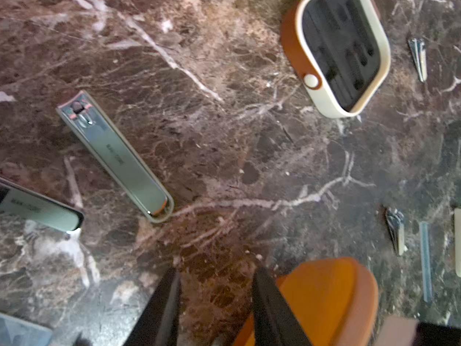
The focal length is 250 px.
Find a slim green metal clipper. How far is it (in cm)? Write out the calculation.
Position in the image: (86, 120)
Edges: (70, 99), (168, 217)
Apparent span = sqrt((168 - 70)^2 + (217 - 99)^2) = 153 px
Real span: about 8.7 cm
Distance from the camera = focal length * real span / apparent span = 250 * 8.7 / 153 = 14.2 cm
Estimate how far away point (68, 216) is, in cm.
13.4
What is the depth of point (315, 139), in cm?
22.8
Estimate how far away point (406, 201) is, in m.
0.292
